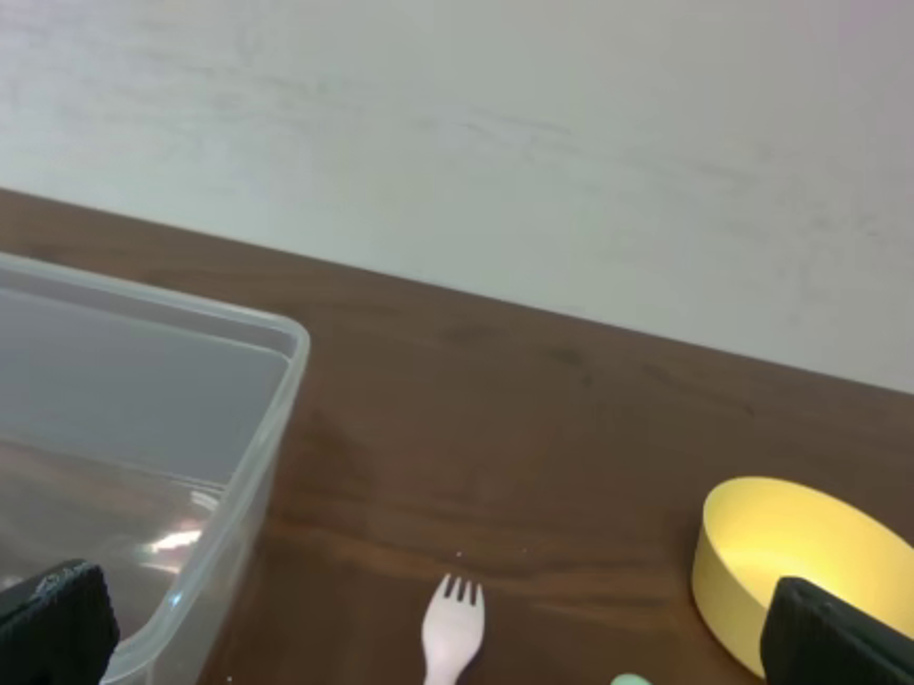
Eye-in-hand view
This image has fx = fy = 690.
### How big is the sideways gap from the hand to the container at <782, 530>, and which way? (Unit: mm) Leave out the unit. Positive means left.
-189

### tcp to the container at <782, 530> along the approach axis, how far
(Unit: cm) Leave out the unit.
22.8

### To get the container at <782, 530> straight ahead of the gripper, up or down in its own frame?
down

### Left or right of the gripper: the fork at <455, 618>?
right

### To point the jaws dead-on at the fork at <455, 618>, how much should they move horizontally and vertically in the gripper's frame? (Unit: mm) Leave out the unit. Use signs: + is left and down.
(-11, 148)

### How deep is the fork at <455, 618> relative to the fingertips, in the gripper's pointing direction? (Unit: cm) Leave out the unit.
15.5

